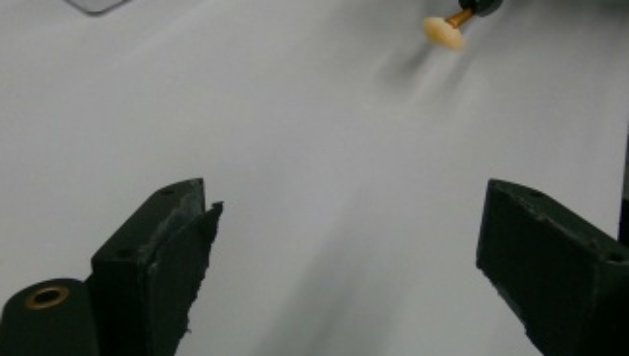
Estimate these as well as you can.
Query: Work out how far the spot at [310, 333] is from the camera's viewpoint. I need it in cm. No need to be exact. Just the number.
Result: 17
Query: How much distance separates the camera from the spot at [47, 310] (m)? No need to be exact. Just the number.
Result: 0.06
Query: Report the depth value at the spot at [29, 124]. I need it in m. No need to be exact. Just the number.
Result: 0.21
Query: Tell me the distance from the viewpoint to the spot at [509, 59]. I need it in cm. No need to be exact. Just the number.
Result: 30
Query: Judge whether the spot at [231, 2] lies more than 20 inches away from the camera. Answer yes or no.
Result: no
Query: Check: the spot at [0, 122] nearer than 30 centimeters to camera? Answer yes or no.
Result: yes
